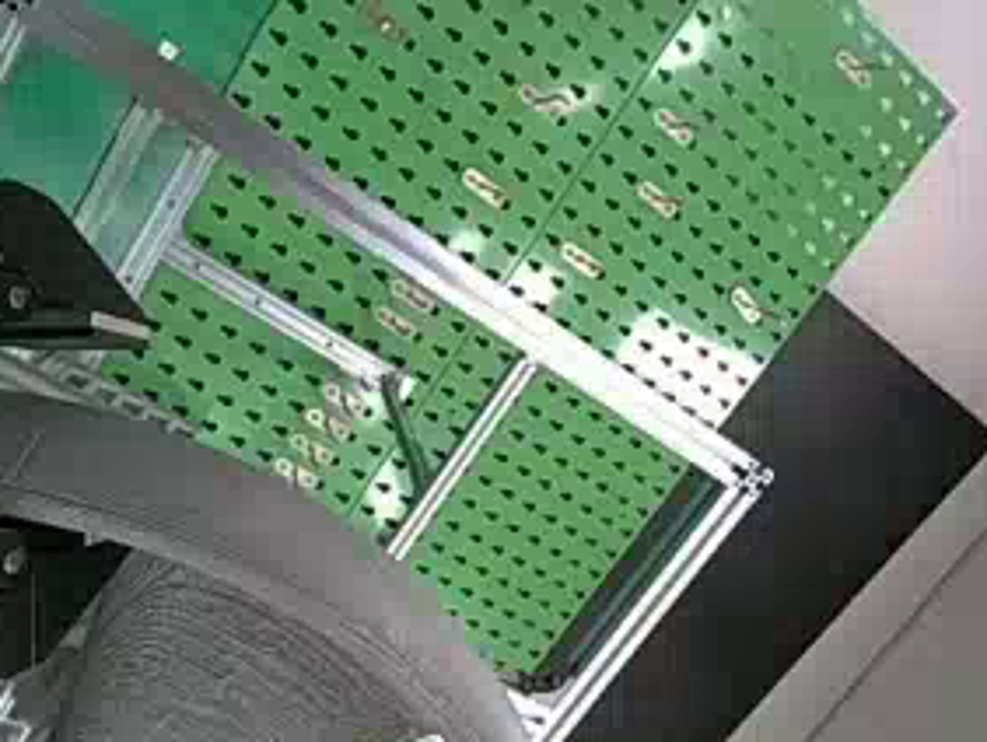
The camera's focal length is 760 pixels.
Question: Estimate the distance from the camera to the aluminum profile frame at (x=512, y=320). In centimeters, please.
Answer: 37.1 cm

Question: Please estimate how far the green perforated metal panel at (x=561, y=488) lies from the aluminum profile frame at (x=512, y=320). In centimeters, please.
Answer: 102.9 cm

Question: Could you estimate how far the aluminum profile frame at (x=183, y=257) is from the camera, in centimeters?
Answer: 108.9 cm

